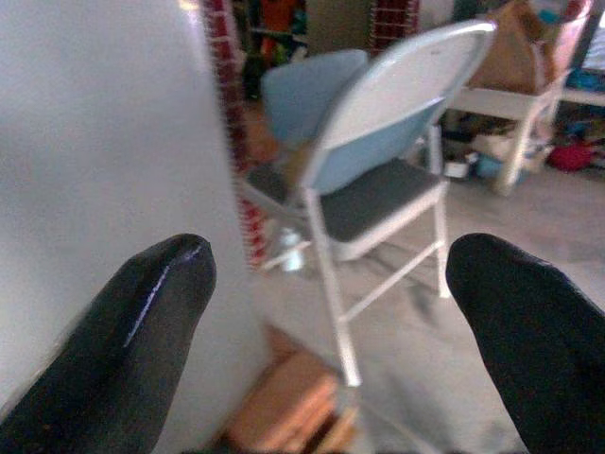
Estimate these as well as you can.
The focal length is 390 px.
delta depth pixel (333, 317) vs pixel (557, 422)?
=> 75.5 cm
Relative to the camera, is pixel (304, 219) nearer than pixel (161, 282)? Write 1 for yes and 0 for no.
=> 0
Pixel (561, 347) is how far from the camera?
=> 6.3 cm
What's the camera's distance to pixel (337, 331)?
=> 83.2 cm
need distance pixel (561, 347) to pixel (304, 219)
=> 70.4 cm
